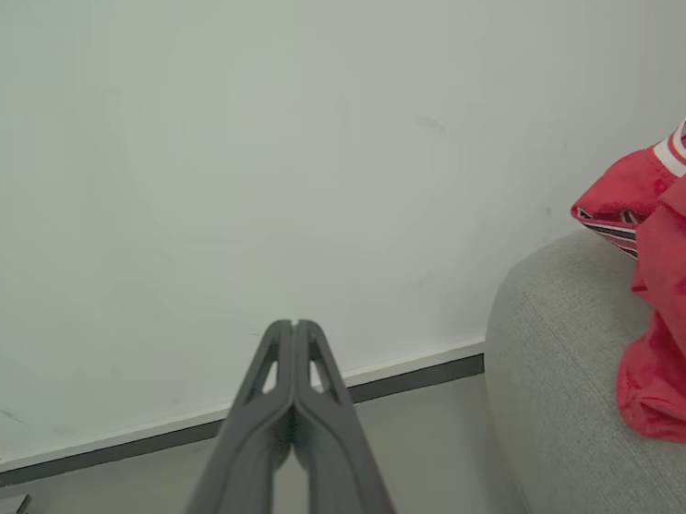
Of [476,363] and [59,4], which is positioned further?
[476,363]

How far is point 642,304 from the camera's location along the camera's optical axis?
0.32 meters

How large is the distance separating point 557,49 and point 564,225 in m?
0.23

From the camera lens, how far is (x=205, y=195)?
63.7 centimetres

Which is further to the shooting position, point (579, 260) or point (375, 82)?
point (375, 82)

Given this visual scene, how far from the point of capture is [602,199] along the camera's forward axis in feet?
1.06

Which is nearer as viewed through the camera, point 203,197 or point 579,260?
point 579,260

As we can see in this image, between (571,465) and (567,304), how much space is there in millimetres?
121

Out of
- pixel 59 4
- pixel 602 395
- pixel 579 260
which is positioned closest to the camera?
pixel 602 395

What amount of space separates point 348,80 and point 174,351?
0.51 meters

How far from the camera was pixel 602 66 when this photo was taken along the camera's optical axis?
58.9 centimetres

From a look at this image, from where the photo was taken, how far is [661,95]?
60.4 cm

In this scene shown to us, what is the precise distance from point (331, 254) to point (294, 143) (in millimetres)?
168

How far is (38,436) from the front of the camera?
813 mm

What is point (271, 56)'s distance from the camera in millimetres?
572

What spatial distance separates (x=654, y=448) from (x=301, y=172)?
500mm

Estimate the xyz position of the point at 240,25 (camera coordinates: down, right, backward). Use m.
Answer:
(-0.277, -0.125, -0.557)

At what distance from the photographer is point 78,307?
701mm

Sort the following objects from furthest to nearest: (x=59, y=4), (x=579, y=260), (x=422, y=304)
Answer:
(x=422, y=304), (x=59, y=4), (x=579, y=260)

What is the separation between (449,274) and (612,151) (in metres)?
0.26

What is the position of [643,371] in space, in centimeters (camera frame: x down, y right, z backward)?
(6.4, 16.8, -25.8)

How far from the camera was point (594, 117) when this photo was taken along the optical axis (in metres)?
0.61

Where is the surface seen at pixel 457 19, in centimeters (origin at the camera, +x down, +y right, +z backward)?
(-27.5, 13.1, -56.4)
